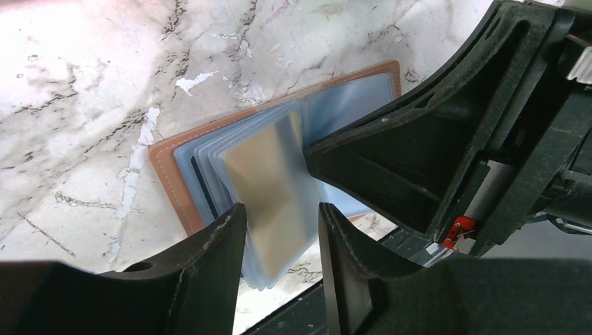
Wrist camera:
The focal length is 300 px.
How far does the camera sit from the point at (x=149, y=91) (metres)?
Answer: Approx. 0.14 metres.
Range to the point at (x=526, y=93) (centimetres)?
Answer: Approx. 10 centimetres.
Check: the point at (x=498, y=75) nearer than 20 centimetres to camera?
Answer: Yes.
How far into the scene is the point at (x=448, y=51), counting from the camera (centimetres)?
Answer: Approx. 22 centimetres.
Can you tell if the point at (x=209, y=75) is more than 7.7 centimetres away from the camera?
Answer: Yes.
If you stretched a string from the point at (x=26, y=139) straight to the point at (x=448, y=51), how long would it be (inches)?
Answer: Approx. 10 inches.
